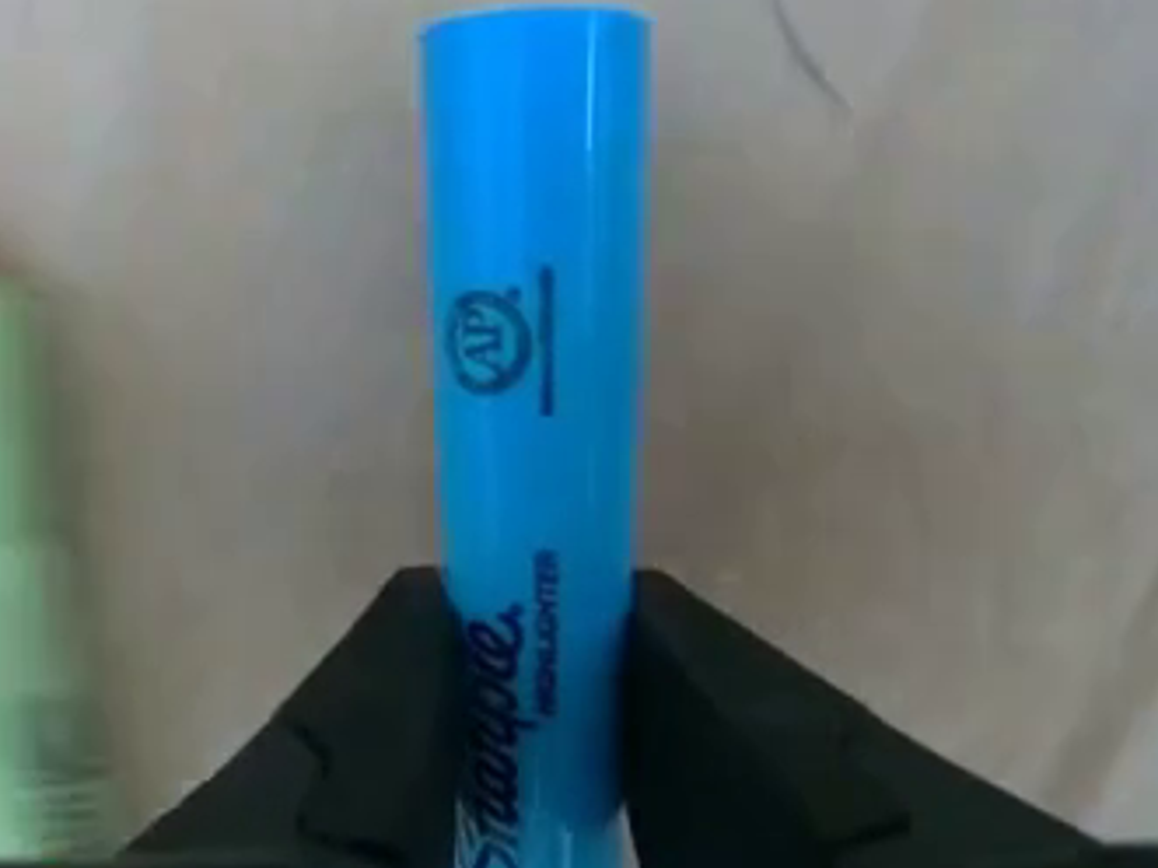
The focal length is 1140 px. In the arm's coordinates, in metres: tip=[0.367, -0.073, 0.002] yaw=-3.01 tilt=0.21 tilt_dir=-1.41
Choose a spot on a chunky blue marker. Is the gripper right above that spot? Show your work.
Chunky blue marker: pixel (537, 337)
Going straight down, the gripper lands at: (520, 611)
Gap right in the picture ≈ 0.000 m
Gap up in the picture ≈ 0.027 m
Picture right, in the arm's axes = (cos(yaw), sin(yaw)) = (cos(-3.01), sin(-3.01)) = (-0.991, -0.131)
Picture up, in the arm's axes = (-sin(yaw), cos(yaw)) = (0.131, -0.991)
Move = gap right × picture right + gap up × picture up = 0.000 × (-0.991, -0.131) + 0.027 × (0.131, -0.991) = (0.004, -0.027) m
Target = tip + move = (0.367, -0.073) + (0.004, -0.027) = (0.371, -0.100) m
Distance to move = √(0.004² + (-0.027)²) = 0.027 m
Lined up (within 0.02 m)? 0.027 ≥ 0.02, so no
